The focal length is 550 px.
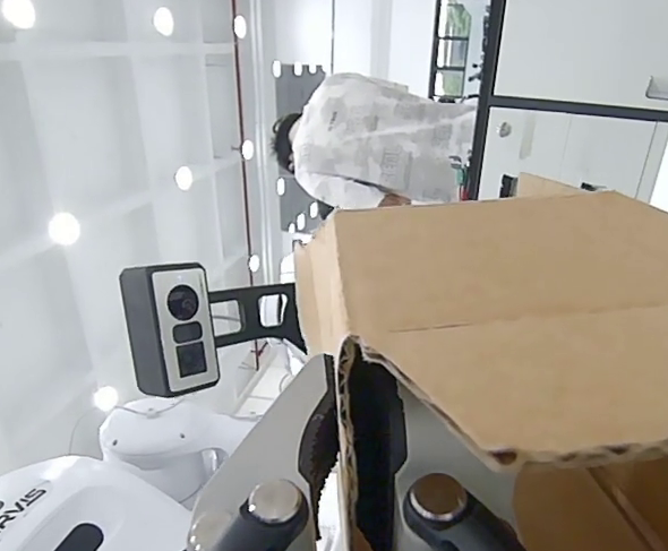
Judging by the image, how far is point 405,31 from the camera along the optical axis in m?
7.011

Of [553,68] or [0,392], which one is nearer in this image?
[553,68]

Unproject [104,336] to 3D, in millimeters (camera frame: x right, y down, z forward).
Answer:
(-2254, 616, 5473)

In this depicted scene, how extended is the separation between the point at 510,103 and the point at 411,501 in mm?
973

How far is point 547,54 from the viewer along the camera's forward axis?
2.974 feet

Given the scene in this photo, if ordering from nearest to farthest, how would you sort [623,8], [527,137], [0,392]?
[623,8], [527,137], [0,392]

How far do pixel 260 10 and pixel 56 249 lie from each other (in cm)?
434.9

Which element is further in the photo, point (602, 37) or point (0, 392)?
point (0, 392)

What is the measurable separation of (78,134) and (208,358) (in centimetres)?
586.1

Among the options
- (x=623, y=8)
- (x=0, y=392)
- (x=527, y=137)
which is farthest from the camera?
(x=0, y=392)

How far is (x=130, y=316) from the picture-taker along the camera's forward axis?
29.0 centimetres

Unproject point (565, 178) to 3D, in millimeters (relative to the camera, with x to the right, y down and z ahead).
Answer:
(404, -173, 973)

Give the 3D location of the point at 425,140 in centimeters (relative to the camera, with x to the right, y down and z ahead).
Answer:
(21.9, -33.3, 143.1)

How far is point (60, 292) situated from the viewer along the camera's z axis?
16.785 feet

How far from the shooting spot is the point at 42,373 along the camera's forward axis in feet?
15.851

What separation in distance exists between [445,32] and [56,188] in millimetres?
4551

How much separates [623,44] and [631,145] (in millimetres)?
158

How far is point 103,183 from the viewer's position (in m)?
5.759

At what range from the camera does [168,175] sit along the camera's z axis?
21.463ft

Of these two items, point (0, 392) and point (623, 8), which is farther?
point (0, 392)

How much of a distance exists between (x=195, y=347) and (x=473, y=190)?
826mm

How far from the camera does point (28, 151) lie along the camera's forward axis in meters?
5.056

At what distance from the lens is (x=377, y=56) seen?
23.719 ft
